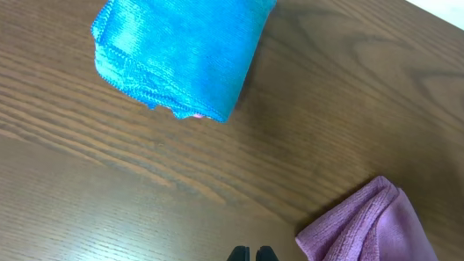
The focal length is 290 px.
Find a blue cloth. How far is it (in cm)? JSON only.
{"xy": [177, 44], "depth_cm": 24.4}
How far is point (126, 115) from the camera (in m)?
0.315
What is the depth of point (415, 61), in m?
0.407
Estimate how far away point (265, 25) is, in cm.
36.0
